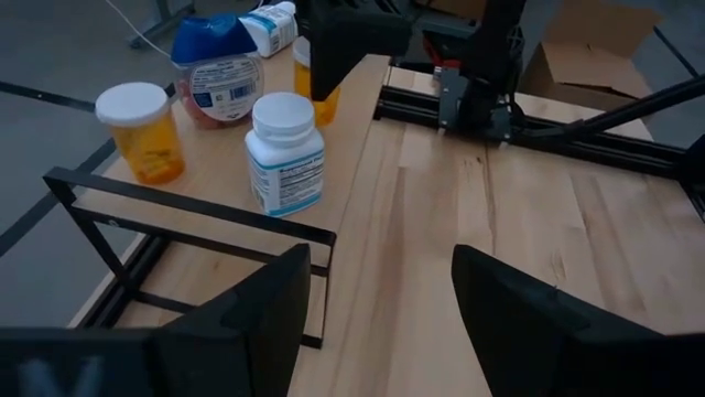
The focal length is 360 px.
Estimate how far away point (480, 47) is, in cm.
53.2
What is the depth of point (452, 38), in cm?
216.7
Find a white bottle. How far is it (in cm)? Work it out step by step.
Pixel: (282, 139)
Opposite edges: (248, 154), (323, 154)
Size in pixels = 323 − 248 = 75 px
True size ≈ 5.0 cm
Depth = focal length × true size ÷ size in pixels = 360 × 5.0 ÷ 75 = 24.0 cm
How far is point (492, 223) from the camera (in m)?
0.49
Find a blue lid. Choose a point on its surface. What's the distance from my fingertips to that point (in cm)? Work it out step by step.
Where the fingertips would meet: pixel (388, 264), depth ≈ 11.0 cm
Blue lid: pixel (212, 38), depth ≈ 28.2 cm
Ahead = object depth − fingertip depth = 28.2 − 11.0 = 17.2 cm
Right of the fingertips ≈ -12.4 cm
Down from the fingertips ≈ -14.9 cm
Straight-line distance = √(ahead² + right² + down²) = √(17.2² + (-12.4)² + (-14.9)²) = 25.9 cm
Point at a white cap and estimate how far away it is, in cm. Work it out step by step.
Pixel: (133, 104)
Opposite edges: (96, 104), (167, 104)
Size in pixels = 167 − 96 = 71 px
True size ≈ 4.5 cm
Depth = focal length × true size ÷ size in pixels = 360 × 4.5 ÷ 71 = 22.8 cm
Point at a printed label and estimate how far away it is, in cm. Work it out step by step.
Pixel: (226, 83)
Opposite edges: (193, 97), (260, 83)
Size in pixels = √((260 − 193)² + (97 − 83)²) = 68 px
True size ≈ 5.9 cm
Depth = focal length × true size ÷ size in pixels = 360 × 5.9 ÷ 68 = 31.2 cm
